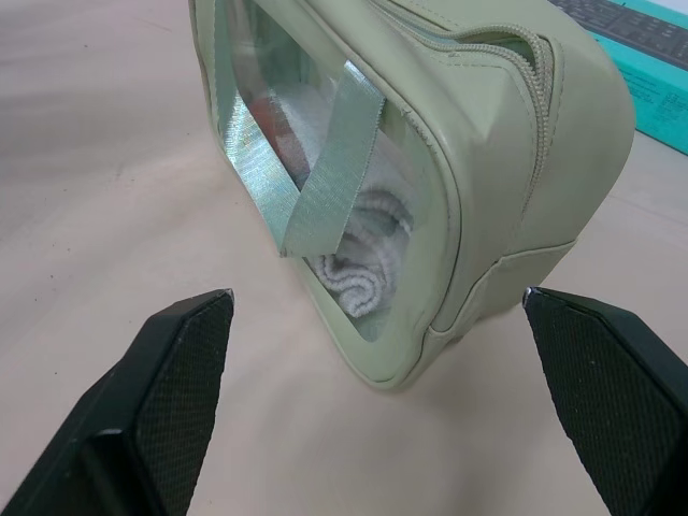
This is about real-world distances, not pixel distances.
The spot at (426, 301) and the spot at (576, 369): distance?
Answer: About 0.066 m.
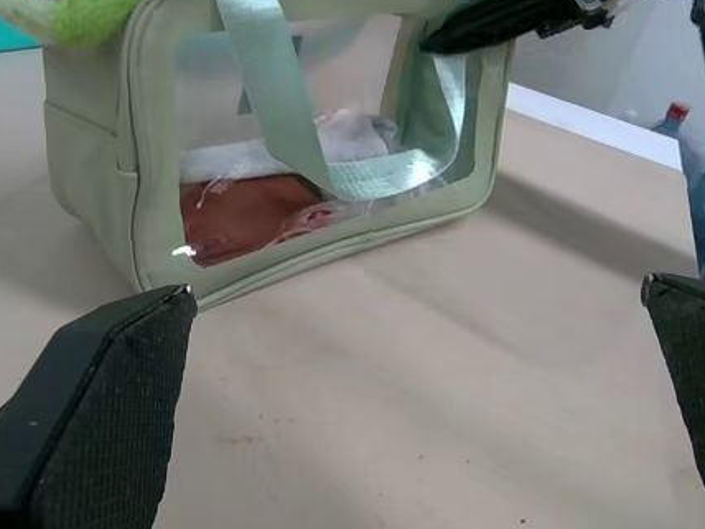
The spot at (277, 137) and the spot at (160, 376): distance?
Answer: About 0.207 m.
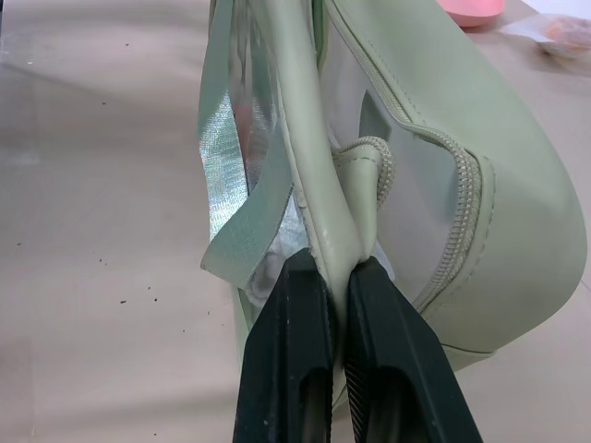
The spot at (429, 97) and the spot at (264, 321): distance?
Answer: About 0.084 m.
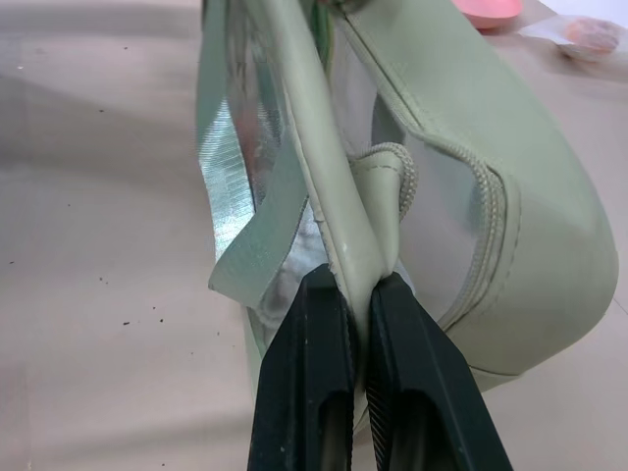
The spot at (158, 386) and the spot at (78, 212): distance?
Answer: About 0.125 m.
